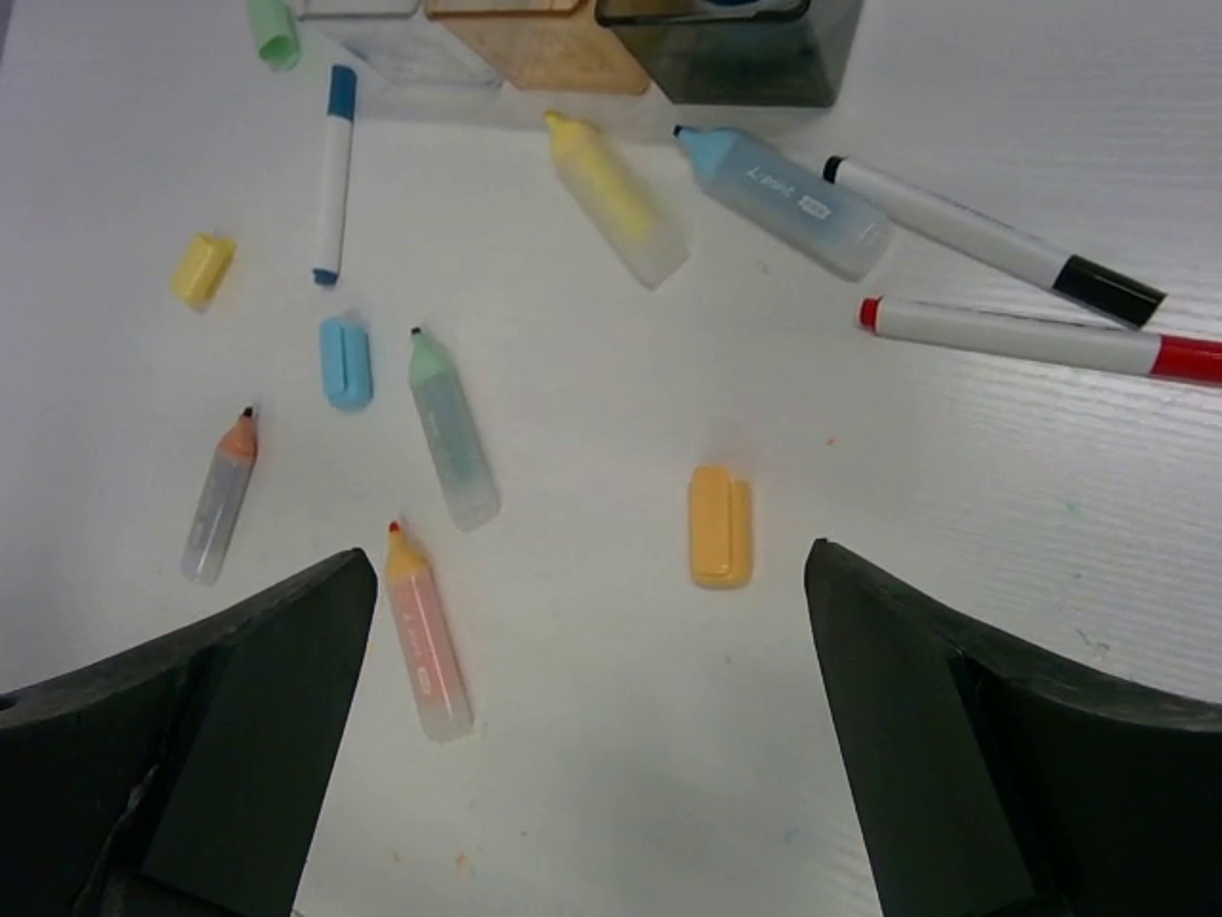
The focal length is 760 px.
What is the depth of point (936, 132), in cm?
27.6
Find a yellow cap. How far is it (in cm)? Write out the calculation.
Pixel: (718, 501)
Opposite edges: (720, 467), (720, 587)
Apparent span = 587 - 467 = 120 px
True span: about 4.6 cm
Distance from the camera = focal length * true span / apparent span = 760 * 4.6 / 120 = 29.1 cm
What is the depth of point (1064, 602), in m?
0.244
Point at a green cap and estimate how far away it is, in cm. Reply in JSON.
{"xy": [273, 29], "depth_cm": 42.7}
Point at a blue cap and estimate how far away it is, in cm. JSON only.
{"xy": [340, 104], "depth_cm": 40.8}
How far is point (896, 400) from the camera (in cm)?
27.3
